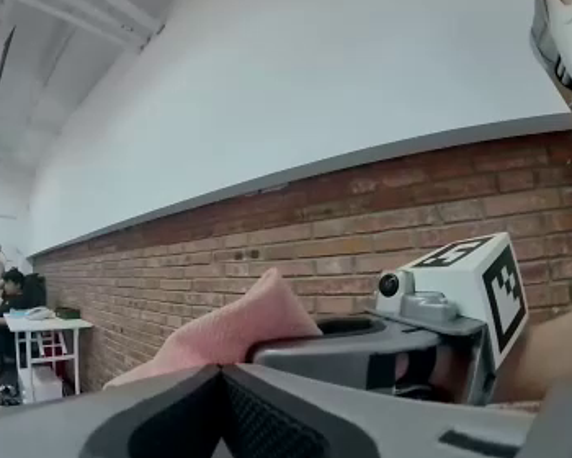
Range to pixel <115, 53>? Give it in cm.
176.1
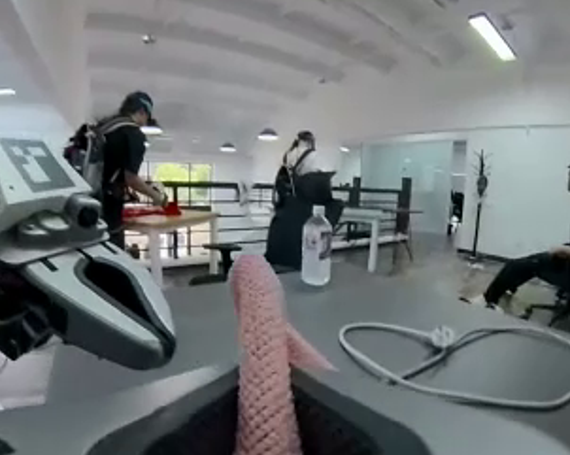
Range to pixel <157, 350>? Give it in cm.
14.7
